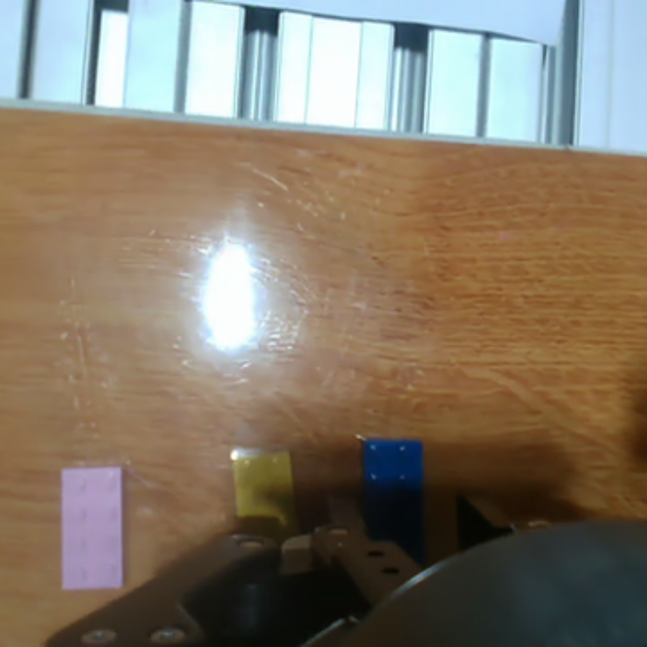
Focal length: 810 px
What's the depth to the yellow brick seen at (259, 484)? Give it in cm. About 22.8 cm.
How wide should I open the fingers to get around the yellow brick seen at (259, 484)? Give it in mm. 16 mm or so.
